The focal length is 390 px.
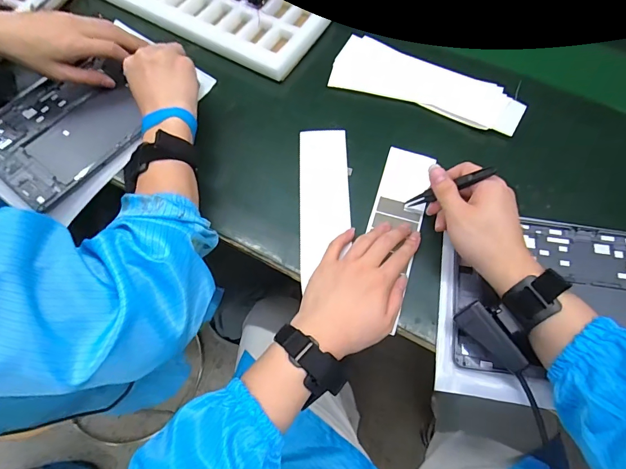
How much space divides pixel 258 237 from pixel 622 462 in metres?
0.36

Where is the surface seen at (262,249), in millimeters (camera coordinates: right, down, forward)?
(-57, 17, 436)

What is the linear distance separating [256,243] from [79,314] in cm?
19.9

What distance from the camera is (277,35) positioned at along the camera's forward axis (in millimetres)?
544

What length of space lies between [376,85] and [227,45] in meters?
0.21

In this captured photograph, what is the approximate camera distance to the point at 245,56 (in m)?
0.53

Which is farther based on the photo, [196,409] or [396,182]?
[396,182]

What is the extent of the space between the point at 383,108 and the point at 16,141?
0.47 metres

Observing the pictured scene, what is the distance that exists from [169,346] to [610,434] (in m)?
0.34

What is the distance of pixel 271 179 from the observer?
0.47 m

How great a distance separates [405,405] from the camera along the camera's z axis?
1.11m

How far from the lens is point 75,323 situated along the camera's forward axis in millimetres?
270

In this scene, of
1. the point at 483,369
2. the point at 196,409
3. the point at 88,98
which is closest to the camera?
the point at 196,409

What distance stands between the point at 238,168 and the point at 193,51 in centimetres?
21.2

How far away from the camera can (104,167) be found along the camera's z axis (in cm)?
47.6

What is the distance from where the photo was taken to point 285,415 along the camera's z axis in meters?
0.33

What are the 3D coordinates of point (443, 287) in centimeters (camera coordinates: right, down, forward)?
(13.8, 5.6, 40.7)

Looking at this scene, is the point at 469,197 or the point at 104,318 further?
the point at 469,197

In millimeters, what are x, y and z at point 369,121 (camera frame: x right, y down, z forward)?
(72, -145, 495)

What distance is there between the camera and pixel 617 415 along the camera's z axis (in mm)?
273

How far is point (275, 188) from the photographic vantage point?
46.8cm

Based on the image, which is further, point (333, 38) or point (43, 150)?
point (333, 38)

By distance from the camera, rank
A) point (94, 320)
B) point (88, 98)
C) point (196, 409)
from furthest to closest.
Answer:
point (88, 98) > point (196, 409) > point (94, 320)
